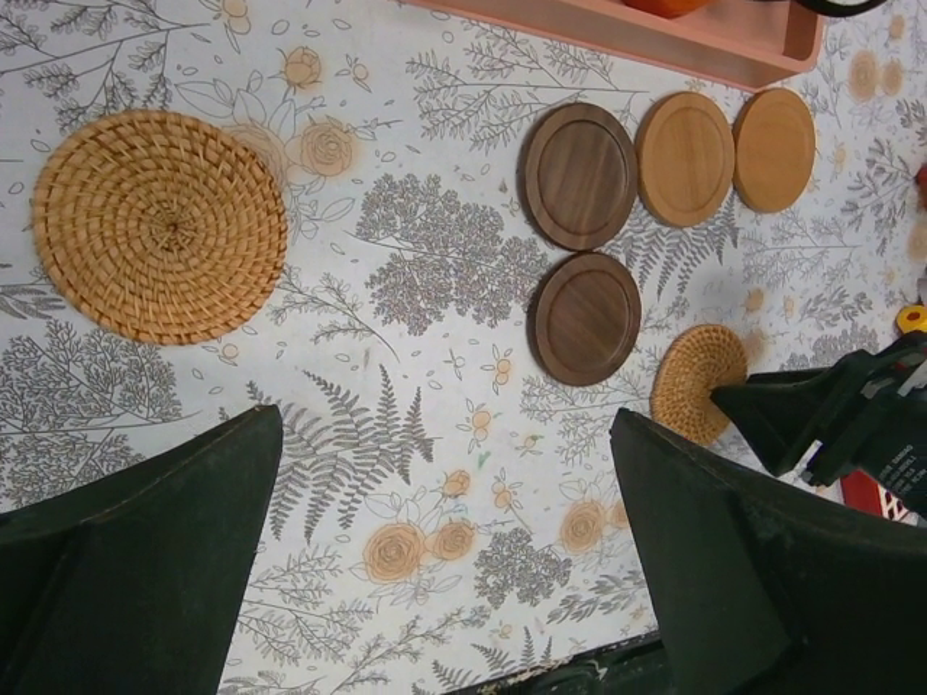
In the frame, the larger woven coaster at (x=160, y=216) relative to the dark brown coaster at (x=577, y=158) is on the left.
The position of the pink tray at (x=745, y=44), relative to the dark brown coaster at (x=577, y=158) in the camera's left/right, up/down and forward/back directions, is 12 centimeters to the right, 9 centimeters up and 3 centimeters forward.
compared to the tan coaster at (x=774, y=129), the dark brown coaster at (x=577, y=158) is more to the left in this shot.
The vertical direction in the picture that takes the pink tray at (x=745, y=44) to the larger woven coaster at (x=160, y=216) is down.
the depth move for the larger woven coaster at (x=160, y=216) to reach the pink tray at (x=745, y=44), relative to the camera, is farther
Distance to the camera of the larger woven coaster at (x=160, y=216), compared with the tan coaster at (x=774, y=129): closer.
